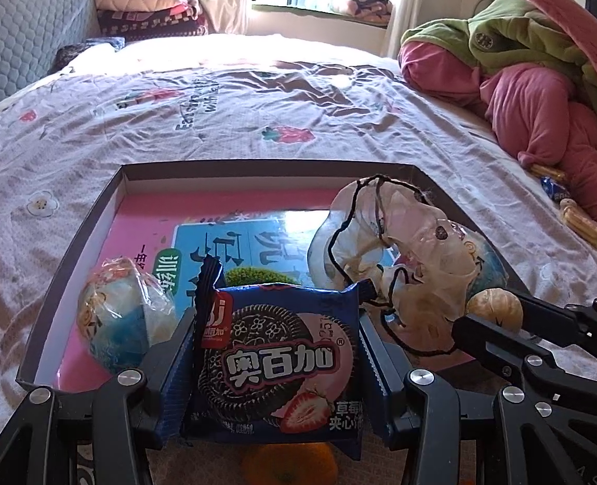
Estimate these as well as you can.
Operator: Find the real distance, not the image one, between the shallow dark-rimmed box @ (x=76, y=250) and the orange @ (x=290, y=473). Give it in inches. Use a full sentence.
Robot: The segment joining the shallow dark-rimmed box @ (x=76, y=250) and the orange @ (x=290, y=473) has a length of 7.3 inches.
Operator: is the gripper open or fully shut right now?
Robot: It's partly open, with its jaws on either side of a packet.
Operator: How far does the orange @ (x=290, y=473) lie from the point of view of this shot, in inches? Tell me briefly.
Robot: The orange @ (x=290, y=473) is at a depth of 4.0 inches.
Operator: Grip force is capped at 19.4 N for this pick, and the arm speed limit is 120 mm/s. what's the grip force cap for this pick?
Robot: 19.4 N
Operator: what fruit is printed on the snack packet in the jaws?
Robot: a strawberry
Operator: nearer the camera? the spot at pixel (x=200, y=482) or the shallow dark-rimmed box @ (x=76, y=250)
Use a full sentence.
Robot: Between the spot at pixel (x=200, y=482) and the shallow dark-rimmed box @ (x=76, y=250), the one that comes first in depth is the spot at pixel (x=200, y=482).
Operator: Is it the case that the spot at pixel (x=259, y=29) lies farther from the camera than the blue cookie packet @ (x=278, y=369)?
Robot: Yes
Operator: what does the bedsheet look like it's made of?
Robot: thin woven fabric
